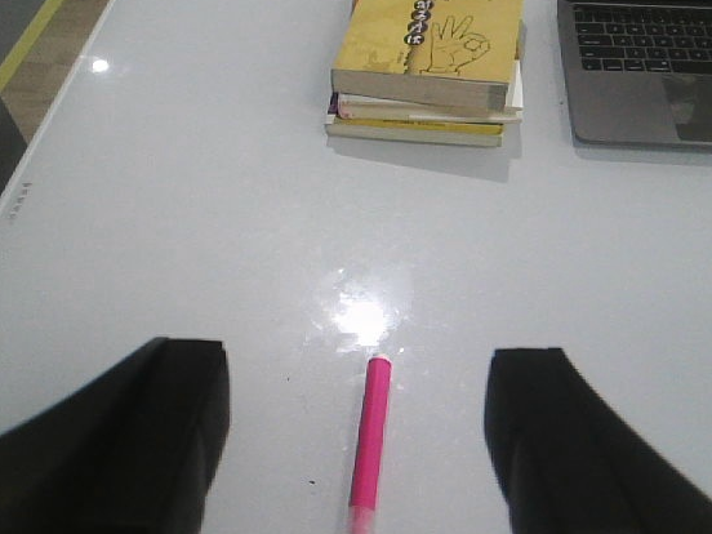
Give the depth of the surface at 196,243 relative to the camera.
I'd say 50 cm.
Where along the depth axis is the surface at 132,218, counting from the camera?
About 51 cm.
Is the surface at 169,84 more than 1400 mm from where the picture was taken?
No
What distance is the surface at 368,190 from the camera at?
It's 52 cm away.
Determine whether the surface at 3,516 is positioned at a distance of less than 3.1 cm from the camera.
No
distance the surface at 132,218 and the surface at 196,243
Around 6 cm.
